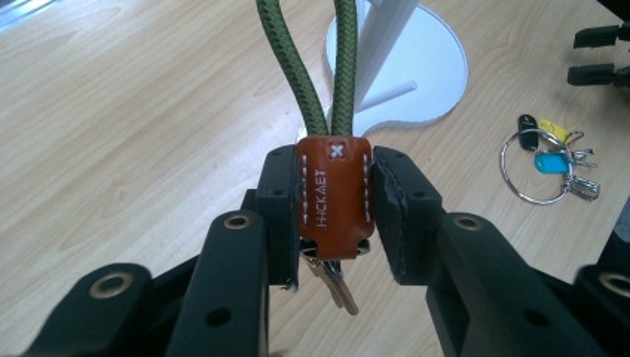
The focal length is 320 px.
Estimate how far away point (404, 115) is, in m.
0.342
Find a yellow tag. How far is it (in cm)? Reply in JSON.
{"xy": [550, 127], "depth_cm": 37.6}
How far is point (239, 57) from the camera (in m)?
0.344
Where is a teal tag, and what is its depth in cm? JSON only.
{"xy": [550, 161], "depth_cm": 36.8}
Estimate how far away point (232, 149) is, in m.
0.313
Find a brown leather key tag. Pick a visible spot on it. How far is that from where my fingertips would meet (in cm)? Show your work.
Where the fingertips would meet: at (343, 184), depth ≈ 11.2 cm
Brown leather key tag: at (333, 156), depth ≈ 10.4 cm
Ahead = object depth - fingertip depth = 10.4 - 11.2 = -0.8 cm
Right of the fingertips ≈ -0.4 cm
Down from the fingertips ≈ -0.9 cm
Straight-line distance = √(ahead² + right² + down²) = √((-0.8)² + (-0.4)² + (-0.9)²) = 1.3 cm
